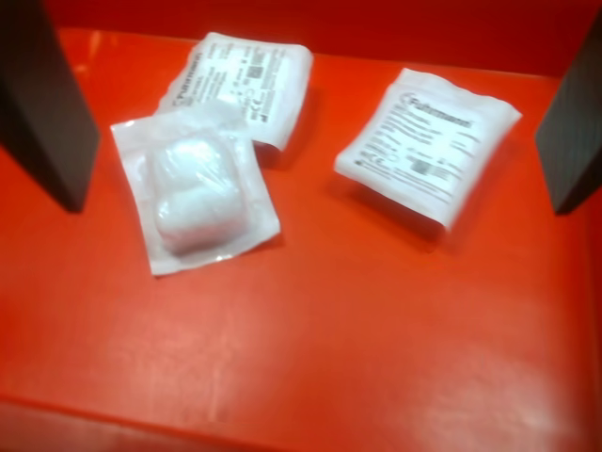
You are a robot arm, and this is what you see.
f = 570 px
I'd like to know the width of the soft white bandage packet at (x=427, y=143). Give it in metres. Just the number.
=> 0.067
